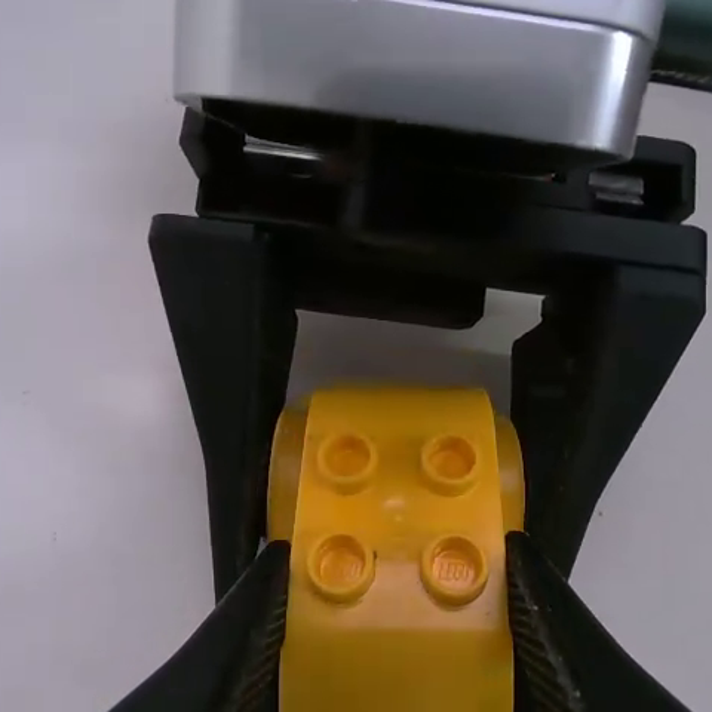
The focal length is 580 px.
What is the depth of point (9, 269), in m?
0.185
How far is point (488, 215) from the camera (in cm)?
10.5
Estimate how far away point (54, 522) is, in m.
0.142
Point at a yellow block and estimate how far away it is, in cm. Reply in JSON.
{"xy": [396, 500], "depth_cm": 9.0}
